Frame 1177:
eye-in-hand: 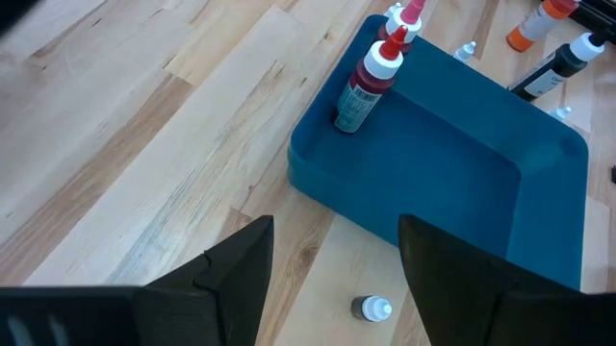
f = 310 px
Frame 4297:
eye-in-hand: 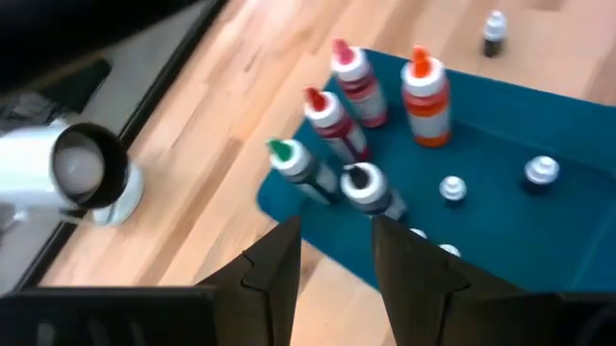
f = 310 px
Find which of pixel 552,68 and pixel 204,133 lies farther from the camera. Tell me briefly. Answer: Pixel 204,133 is further away.
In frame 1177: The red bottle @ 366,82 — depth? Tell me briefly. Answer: That's 25.4 cm.
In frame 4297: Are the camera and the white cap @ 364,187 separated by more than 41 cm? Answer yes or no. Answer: no
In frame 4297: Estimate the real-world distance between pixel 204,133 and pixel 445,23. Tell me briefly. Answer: roughly 35.9 cm
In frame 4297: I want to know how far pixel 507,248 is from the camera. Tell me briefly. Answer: Approximately 25.3 cm.
